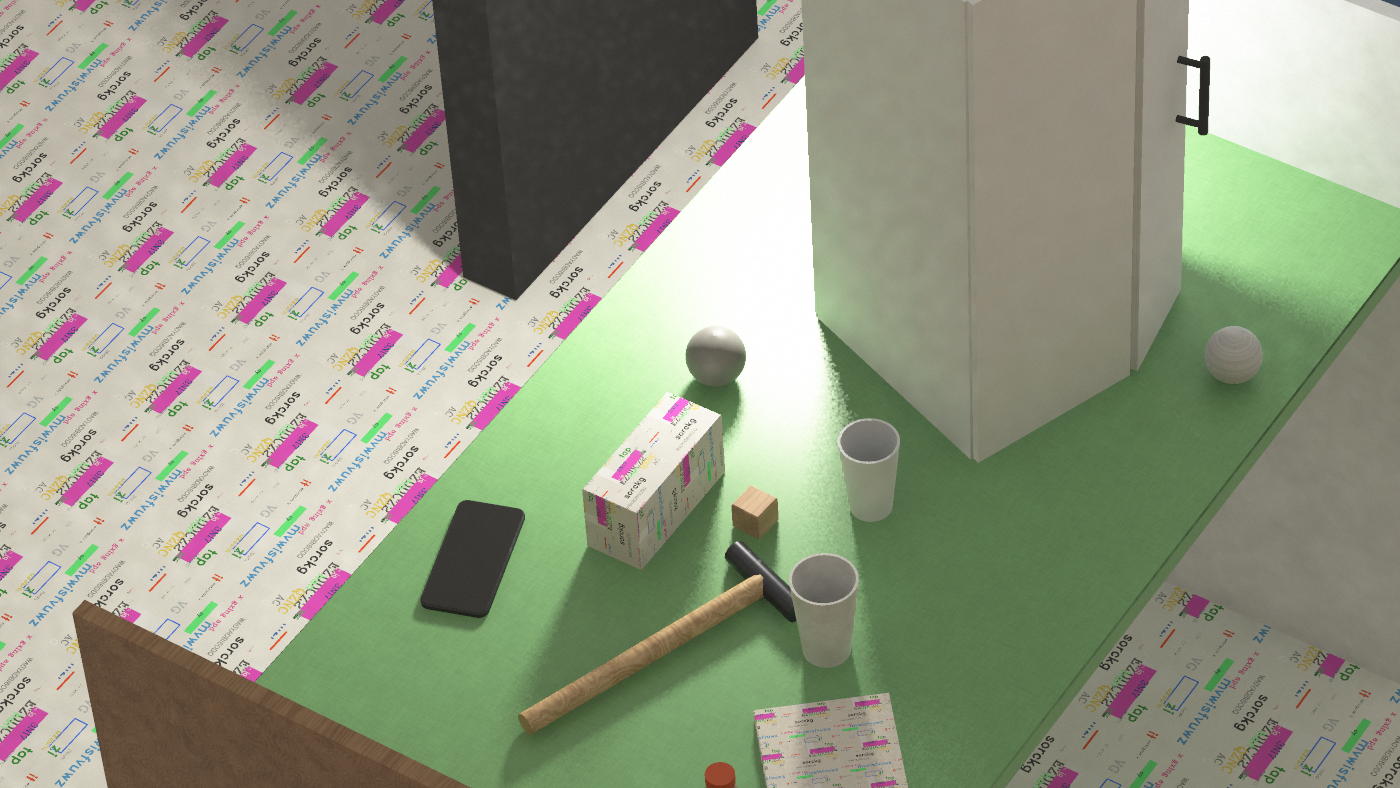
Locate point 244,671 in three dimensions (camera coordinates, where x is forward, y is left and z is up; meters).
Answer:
(6.518, 0.569, -0.347)

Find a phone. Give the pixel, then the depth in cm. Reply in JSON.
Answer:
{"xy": [472, 558], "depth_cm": 554.9}

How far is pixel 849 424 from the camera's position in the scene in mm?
5530

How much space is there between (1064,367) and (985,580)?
267 millimetres

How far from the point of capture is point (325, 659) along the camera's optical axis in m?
5.471

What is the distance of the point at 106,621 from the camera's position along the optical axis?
5.089m

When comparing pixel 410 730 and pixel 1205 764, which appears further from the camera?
pixel 1205 764

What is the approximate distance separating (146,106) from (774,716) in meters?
2.184

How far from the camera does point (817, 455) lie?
5640 mm

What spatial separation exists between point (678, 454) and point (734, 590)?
6.38 inches

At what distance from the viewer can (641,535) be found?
5.503 metres

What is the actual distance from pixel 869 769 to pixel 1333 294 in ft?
2.806

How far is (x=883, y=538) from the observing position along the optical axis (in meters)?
5.552

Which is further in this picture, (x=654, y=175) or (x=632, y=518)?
(x=654, y=175)

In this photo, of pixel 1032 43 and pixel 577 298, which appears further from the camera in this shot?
pixel 577 298

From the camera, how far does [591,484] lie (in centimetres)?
550.4

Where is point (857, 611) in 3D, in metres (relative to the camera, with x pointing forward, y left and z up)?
(5.483, -0.166, -0.229)

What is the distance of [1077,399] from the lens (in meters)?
5.667
